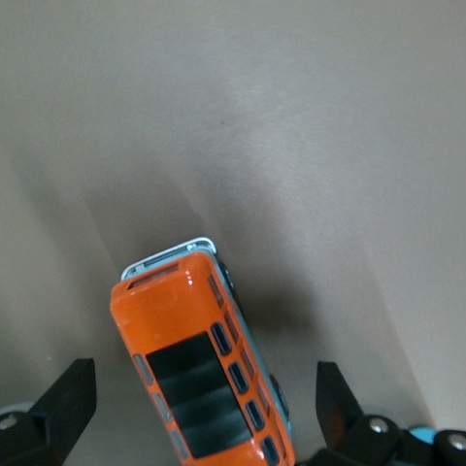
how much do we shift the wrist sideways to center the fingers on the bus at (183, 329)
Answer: Centering the tool tip on the bus at (183, 329) calls for a sideways translation of 9 mm left.
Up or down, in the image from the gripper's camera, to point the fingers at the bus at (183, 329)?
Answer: The gripper, to aim squarely at the bus at (183, 329), must move in the image up.
